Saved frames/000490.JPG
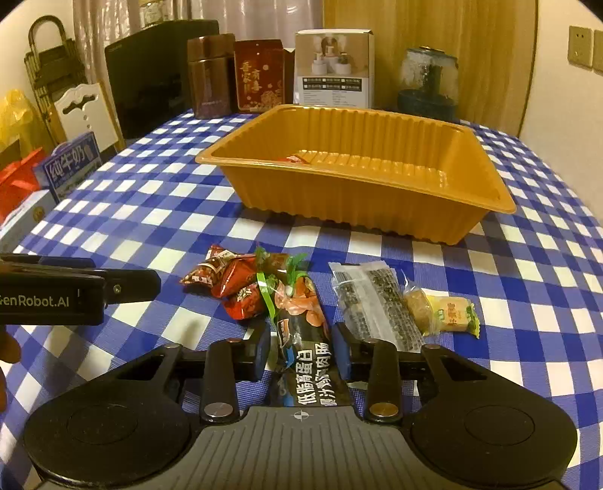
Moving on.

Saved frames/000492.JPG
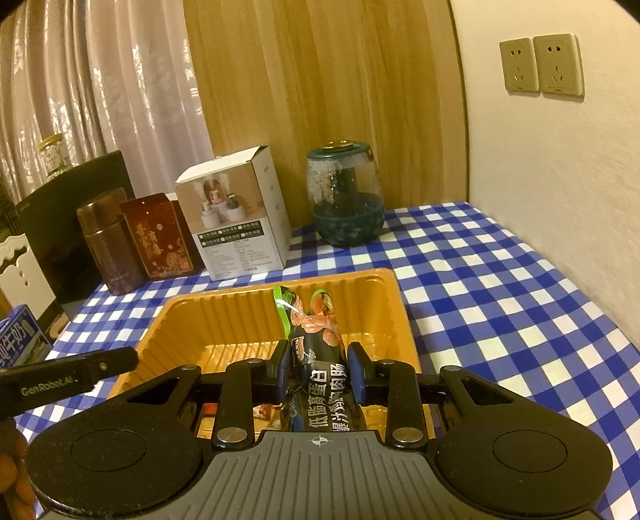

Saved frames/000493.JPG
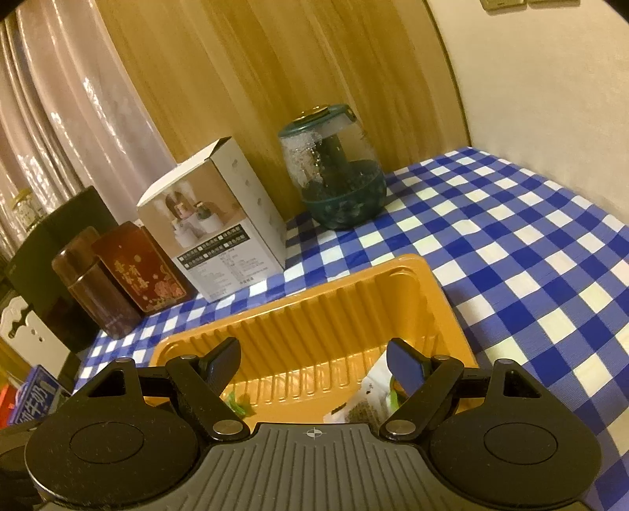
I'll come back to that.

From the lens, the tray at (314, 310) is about 0.234m away.
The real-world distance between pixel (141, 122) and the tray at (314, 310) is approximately 1.343m.
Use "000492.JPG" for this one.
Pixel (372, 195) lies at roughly 0.451m from the camera.
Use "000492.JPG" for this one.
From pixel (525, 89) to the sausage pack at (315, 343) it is 0.461m.
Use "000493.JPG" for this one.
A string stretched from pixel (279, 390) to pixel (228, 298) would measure 0.195m.
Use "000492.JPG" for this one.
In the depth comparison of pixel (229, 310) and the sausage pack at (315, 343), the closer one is the sausage pack at (315, 343).
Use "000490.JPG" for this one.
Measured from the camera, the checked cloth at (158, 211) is 0.283m away.
